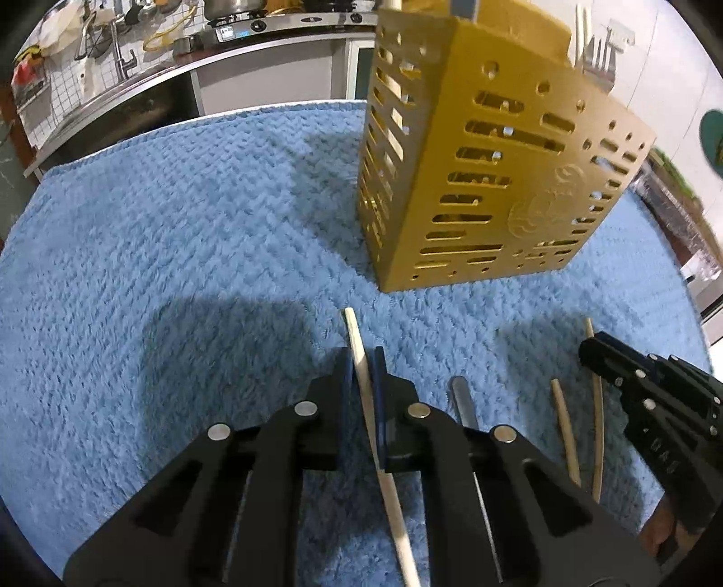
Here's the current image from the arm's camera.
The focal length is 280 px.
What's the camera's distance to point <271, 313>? Approx. 138mm.
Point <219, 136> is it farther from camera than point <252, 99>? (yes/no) No.
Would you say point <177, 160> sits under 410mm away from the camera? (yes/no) Yes.
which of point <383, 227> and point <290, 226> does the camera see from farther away Point <290, 226>.
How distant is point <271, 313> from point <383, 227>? Approx. 71mm.
